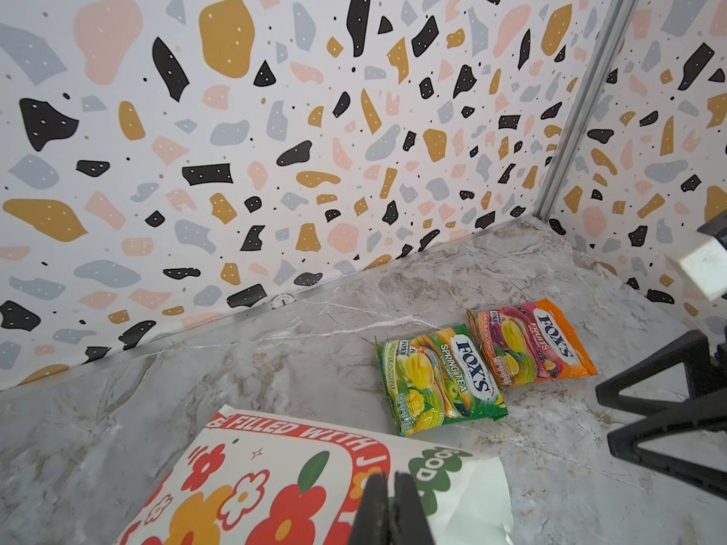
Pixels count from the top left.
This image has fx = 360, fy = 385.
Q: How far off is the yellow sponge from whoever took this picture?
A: The camera can't see the yellow sponge from here.
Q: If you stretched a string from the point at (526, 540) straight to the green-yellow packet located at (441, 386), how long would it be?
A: roughly 17.2 cm
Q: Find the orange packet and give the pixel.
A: (533, 344)
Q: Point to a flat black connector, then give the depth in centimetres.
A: I can't see the flat black connector here.
